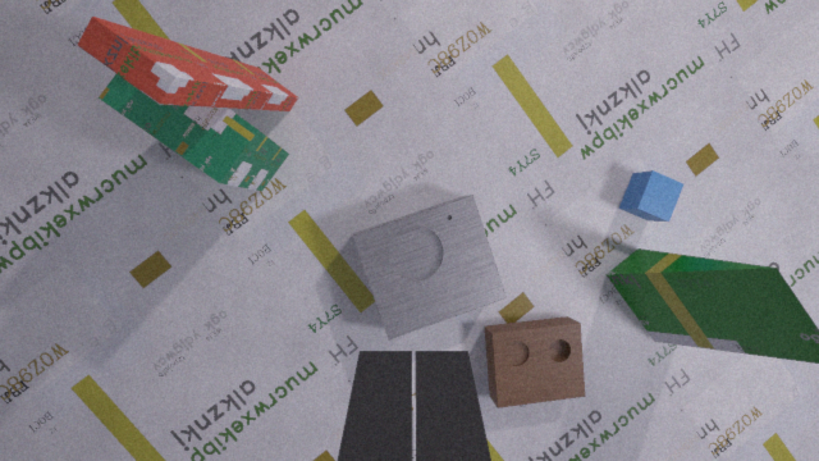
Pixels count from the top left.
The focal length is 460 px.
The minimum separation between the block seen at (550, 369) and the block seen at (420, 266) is 2.9cm.
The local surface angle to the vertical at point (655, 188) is 90°.
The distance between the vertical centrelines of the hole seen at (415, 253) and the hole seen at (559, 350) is 15.7cm.
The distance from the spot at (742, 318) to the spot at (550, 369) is 14.9cm.
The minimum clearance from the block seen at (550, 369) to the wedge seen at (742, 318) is 5.2cm.
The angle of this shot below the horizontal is 84°.
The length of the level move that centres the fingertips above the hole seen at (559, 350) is 18.1cm.
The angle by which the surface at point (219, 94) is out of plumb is 0°.
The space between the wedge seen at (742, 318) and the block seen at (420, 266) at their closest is 10.9cm.
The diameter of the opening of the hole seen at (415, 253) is 4.5cm.
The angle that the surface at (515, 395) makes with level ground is 0°.
